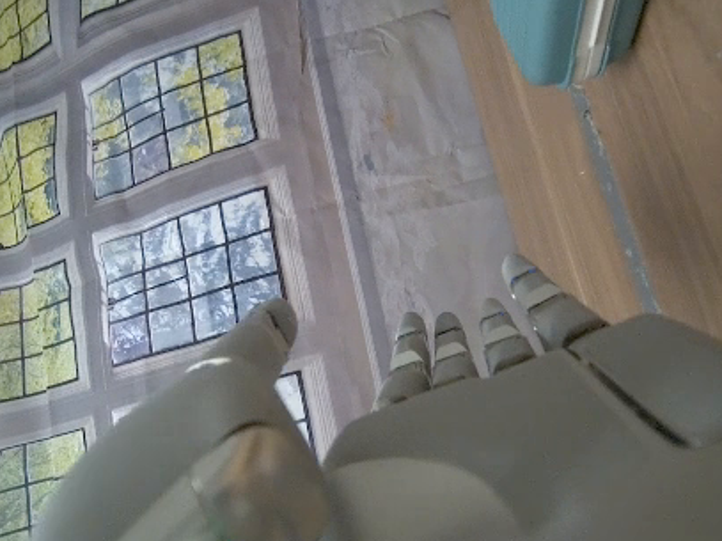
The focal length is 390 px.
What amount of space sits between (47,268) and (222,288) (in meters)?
0.309

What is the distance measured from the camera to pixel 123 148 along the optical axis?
2.061 feet

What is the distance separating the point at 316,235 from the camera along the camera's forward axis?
1.727 feet

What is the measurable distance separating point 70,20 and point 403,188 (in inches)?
24.45

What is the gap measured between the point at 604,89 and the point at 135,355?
60.3 cm

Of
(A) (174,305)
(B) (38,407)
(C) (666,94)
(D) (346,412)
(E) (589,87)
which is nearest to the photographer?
(C) (666,94)

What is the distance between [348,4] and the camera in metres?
0.578

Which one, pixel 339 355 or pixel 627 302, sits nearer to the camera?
pixel 627 302

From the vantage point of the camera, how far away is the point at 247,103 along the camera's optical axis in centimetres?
57.9

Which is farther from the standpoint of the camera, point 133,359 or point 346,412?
point 133,359

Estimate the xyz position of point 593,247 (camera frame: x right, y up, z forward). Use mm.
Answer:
(165, 15, 267)

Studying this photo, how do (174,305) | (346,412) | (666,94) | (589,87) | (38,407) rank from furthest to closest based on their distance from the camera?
(38,407) → (174,305) → (346,412) → (589,87) → (666,94)

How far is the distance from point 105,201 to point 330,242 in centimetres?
35.7

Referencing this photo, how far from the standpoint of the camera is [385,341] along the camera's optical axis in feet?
1.608

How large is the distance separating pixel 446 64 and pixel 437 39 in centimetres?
3.7

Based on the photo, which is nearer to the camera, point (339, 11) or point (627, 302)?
point (627, 302)

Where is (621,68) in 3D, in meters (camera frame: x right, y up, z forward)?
(0.127, 0.090, 0.185)

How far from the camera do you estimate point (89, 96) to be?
666 millimetres

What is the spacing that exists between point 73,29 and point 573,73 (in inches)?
31.91

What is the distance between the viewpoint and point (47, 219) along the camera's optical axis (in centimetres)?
65.4

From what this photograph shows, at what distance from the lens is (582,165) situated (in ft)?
0.824

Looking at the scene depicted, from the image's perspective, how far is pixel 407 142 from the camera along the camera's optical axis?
1.739ft

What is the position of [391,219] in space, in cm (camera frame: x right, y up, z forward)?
(4.1, 6.1, 51.4)
